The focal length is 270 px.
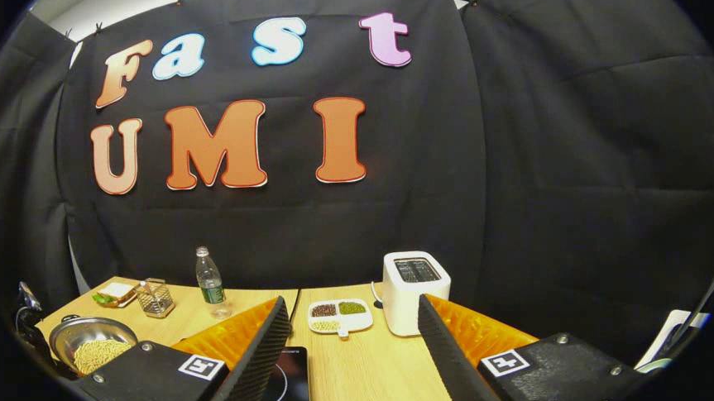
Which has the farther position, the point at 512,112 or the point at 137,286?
the point at 512,112

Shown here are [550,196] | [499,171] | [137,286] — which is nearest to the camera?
[137,286]

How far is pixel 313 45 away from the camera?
77.0cm

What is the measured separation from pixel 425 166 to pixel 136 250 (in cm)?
112.4

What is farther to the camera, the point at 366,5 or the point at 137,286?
the point at 366,5

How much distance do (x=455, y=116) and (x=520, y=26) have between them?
1.790ft

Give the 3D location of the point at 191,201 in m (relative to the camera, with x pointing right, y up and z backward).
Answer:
(-0.553, -0.011, -0.759)

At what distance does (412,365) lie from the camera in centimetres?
40.6

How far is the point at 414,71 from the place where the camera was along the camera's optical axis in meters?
0.845

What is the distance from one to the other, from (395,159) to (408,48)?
1.658 ft

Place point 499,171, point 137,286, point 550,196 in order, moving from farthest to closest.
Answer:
point 499,171
point 550,196
point 137,286

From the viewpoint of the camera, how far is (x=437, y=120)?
2.896ft

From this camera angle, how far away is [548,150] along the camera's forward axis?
0.686 meters

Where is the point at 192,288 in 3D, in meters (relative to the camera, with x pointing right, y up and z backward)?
(-0.563, -0.355, -0.737)

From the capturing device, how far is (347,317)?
586 millimetres

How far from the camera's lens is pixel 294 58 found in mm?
765

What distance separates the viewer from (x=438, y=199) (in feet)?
2.973

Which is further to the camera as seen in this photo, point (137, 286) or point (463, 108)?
point (463, 108)

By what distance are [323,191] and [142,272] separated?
79.6 centimetres

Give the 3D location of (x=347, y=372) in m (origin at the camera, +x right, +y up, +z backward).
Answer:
(-0.016, -0.371, -0.399)

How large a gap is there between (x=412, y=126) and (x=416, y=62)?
0.294 metres

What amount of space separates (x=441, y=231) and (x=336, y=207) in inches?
15.50

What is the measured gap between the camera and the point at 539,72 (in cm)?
65.3
